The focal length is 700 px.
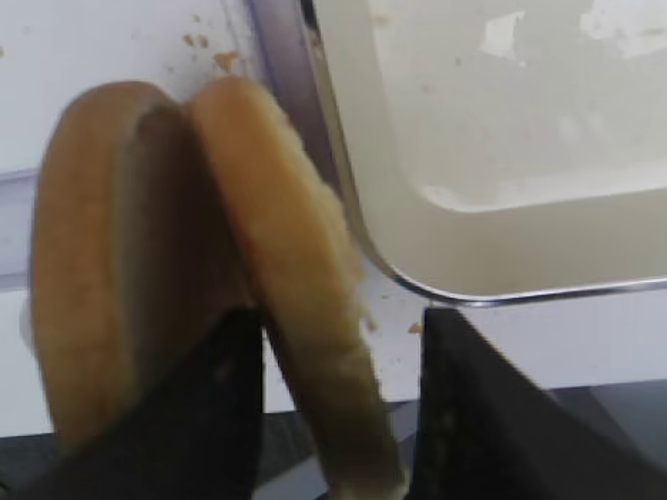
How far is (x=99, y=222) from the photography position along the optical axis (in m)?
0.101

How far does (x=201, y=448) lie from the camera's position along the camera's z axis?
79 millimetres

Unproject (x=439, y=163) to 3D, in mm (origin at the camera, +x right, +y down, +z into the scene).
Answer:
(26, -21, 171)

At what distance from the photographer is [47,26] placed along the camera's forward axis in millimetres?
159

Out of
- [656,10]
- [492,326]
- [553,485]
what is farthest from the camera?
[492,326]

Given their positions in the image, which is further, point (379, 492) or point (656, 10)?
point (656, 10)

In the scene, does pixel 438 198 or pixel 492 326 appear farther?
pixel 492 326

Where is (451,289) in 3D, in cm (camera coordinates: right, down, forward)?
(2.7, 0.9, 16.3)

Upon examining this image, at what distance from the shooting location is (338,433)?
10.4 cm

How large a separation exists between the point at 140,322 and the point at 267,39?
0.081 meters

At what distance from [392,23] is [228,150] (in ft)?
0.198

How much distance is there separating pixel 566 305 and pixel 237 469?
126 mm

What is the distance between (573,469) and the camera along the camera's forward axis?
71 millimetres

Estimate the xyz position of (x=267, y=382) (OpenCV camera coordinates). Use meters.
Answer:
(-0.021, 0.042, 0.225)

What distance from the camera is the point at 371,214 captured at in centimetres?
17.4

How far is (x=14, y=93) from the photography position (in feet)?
0.558

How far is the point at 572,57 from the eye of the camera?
6.00 inches

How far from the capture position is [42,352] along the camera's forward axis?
3.76 inches

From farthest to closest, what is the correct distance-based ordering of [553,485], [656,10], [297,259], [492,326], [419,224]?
[492,326] > [419,224] > [656,10] > [297,259] > [553,485]

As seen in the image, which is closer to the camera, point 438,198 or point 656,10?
point 656,10

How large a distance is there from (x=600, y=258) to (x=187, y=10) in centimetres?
11.1

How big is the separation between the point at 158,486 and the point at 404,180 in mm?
118

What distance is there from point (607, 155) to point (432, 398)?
0.089 m
